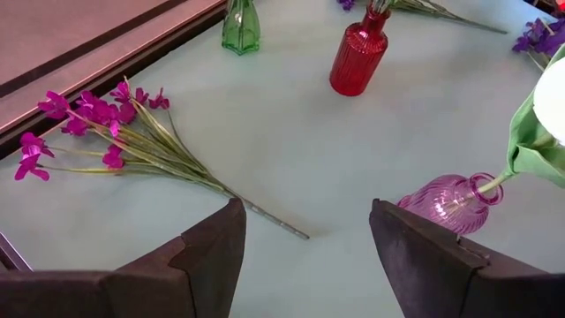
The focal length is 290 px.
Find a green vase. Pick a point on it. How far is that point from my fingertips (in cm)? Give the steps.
Where the fingertips would meet: pixel (311, 211), depth ≈ 11.0 cm
Green vase: pixel (242, 30), depth ≈ 42.1 cm
Forward = object depth - fingertip depth = 42.1 - 11.0 = 31.1 cm
Right of the fingertips ≈ -7.3 cm
Down from the fingertips ≈ -21.3 cm
Straight-line distance = √(forward² + right² + down²) = √(31.1² + (-7.3)² + (-21.3)²) = 38.4 cm
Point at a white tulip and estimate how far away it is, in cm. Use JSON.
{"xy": [550, 88], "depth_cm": 9.2}
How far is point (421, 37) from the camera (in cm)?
51.2
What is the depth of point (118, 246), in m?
0.30
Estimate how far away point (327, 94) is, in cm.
43.2
